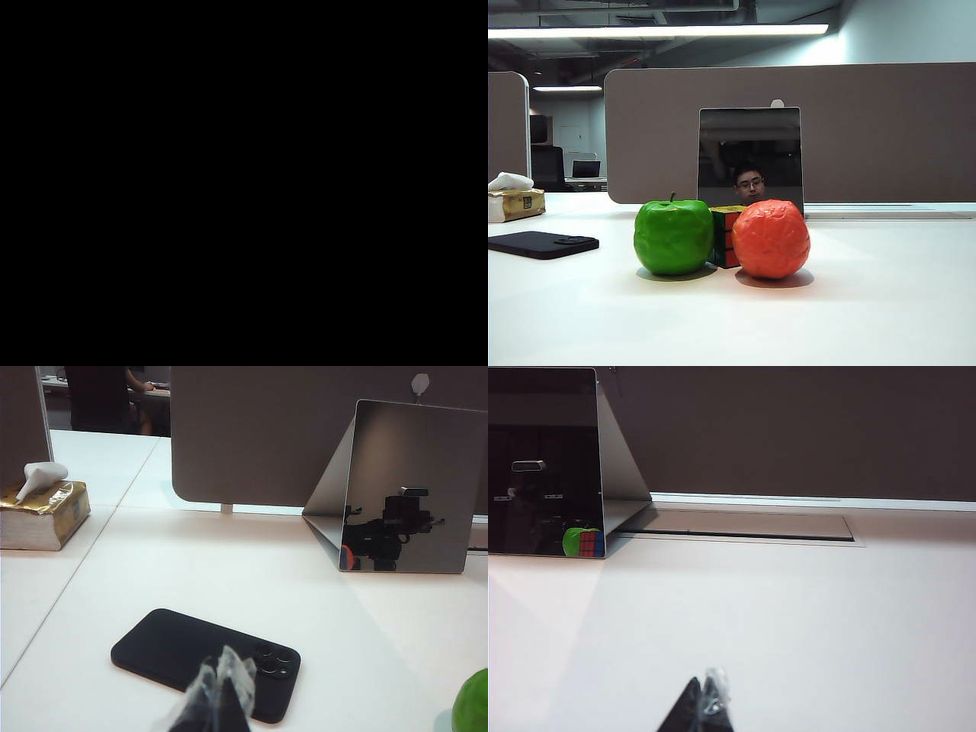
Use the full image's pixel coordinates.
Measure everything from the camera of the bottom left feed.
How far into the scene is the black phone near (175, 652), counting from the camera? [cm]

31.6 centimeters, roughly.

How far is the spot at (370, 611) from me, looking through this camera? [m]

That's 0.417 meters.

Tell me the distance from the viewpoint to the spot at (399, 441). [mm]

470 millimeters.

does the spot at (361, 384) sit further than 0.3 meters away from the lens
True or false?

true

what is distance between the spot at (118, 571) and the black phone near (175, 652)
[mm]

176 millimeters

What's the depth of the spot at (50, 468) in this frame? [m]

Somewhere near 0.508 meters.

